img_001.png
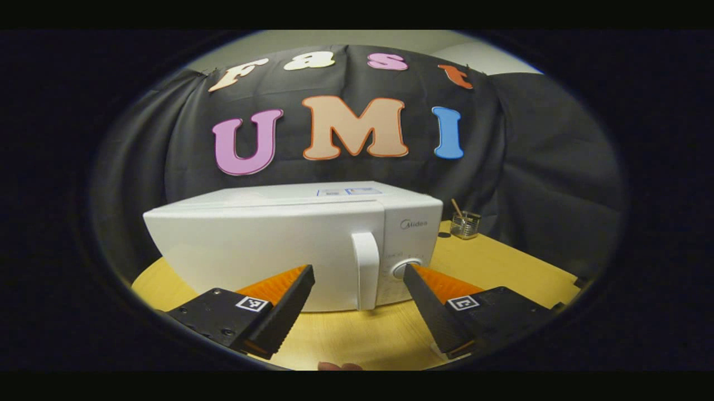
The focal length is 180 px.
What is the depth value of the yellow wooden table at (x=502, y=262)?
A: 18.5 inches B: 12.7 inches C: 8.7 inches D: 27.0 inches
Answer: B
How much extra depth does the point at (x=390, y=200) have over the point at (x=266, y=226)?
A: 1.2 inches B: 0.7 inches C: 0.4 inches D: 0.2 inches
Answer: A
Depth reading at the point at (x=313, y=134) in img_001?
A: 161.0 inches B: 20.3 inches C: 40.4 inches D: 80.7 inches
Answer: B
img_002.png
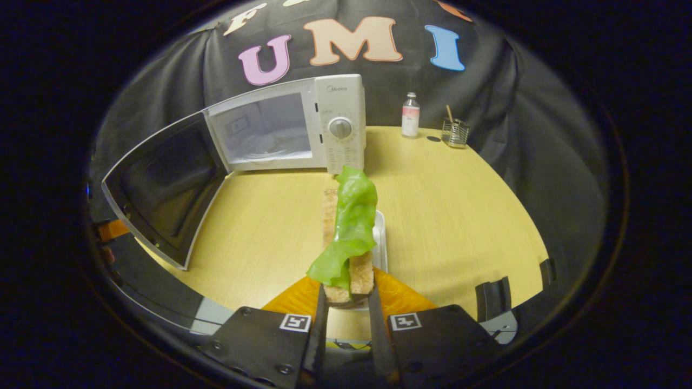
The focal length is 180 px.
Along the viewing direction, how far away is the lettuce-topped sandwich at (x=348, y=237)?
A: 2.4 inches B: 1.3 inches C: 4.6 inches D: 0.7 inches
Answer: C
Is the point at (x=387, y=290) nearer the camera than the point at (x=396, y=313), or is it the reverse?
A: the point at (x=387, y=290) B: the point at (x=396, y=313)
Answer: B
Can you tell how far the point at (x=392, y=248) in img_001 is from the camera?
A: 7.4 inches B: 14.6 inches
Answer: A
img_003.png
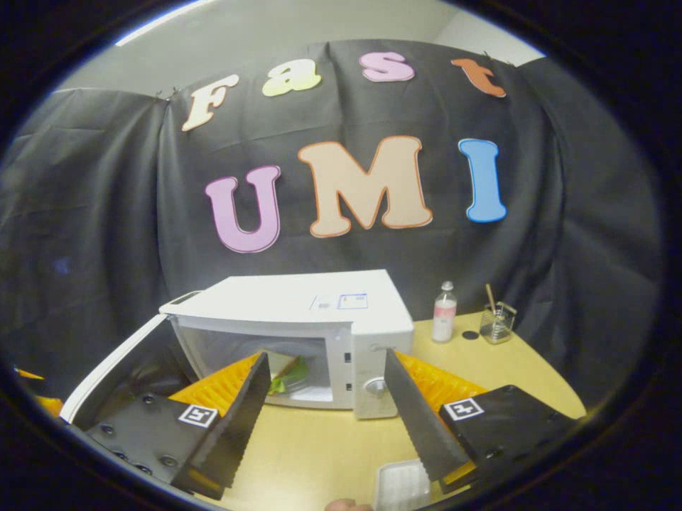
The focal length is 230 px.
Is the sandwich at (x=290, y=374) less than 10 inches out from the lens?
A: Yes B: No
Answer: B
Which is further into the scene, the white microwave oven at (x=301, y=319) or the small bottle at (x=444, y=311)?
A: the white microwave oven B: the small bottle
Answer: B
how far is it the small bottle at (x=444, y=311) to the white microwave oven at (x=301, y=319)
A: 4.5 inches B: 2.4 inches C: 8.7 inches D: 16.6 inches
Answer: D
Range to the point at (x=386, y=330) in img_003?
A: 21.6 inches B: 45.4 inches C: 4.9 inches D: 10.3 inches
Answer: D
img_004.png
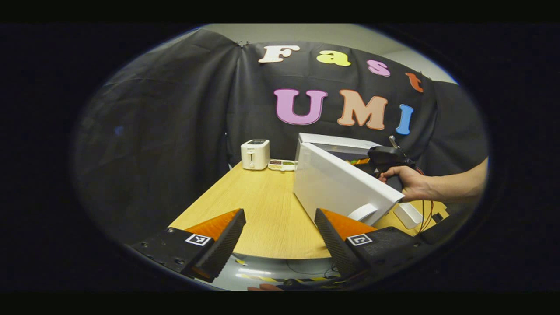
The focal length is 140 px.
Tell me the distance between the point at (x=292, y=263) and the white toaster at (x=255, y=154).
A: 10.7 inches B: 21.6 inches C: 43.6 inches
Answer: B
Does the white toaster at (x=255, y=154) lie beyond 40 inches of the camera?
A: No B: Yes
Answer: A
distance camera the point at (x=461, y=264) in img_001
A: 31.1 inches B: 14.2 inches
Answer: B
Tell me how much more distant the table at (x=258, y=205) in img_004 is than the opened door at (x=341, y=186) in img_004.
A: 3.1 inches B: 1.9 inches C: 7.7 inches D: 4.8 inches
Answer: C
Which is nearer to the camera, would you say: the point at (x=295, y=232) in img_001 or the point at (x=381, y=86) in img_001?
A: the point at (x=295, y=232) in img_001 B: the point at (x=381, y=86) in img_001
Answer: A
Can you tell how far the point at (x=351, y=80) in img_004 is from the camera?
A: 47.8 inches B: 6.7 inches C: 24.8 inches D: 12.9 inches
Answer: C
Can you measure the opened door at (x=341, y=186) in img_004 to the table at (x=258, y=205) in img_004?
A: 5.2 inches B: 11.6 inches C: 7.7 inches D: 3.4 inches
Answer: B
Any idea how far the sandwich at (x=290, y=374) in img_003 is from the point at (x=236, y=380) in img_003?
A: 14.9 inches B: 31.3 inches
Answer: A
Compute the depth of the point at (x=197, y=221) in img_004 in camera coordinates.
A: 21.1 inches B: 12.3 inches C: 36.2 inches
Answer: B
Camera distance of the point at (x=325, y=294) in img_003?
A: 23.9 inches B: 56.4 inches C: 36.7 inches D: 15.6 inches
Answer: D
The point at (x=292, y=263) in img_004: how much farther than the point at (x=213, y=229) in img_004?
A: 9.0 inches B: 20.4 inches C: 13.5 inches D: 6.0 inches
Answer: D
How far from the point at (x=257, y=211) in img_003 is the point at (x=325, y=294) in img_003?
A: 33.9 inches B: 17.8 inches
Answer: B
